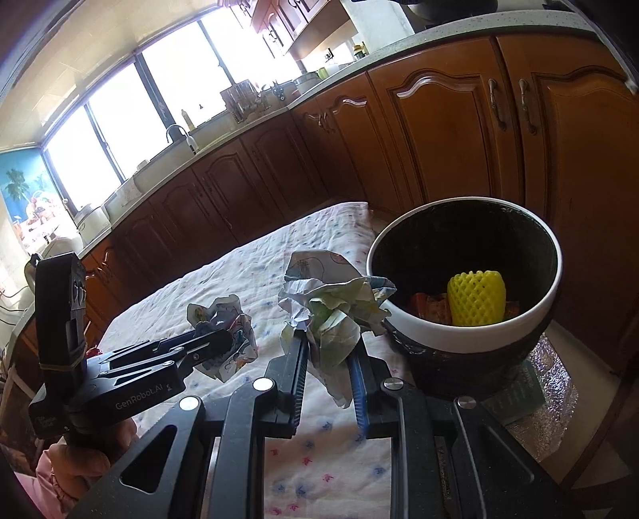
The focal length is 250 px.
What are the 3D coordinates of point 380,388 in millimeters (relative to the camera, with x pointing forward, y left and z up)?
(75, -19, -39)

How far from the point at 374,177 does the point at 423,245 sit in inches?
31.21

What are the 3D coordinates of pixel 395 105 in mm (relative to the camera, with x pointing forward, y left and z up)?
(579, -215, 497)

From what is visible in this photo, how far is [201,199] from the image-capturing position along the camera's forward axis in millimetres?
1336

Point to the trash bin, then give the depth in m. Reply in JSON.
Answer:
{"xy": [471, 339], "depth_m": 0.144}

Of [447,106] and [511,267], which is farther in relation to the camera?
[447,106]

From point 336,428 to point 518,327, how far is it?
149mm

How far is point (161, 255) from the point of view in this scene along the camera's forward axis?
1377 mm

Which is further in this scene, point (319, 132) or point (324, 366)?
point (319, 132)

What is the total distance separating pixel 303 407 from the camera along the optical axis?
0.182m

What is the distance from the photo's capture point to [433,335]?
0.164 m

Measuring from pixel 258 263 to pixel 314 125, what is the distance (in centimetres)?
105.4

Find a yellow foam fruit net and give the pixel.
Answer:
(477, 297)

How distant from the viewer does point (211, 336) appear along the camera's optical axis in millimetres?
171

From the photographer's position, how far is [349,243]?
34.0cm

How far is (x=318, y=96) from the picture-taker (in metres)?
0.901

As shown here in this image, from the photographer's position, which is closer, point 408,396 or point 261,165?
point 408,396

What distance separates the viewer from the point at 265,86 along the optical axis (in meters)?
1.405

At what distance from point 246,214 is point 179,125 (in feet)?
3.269
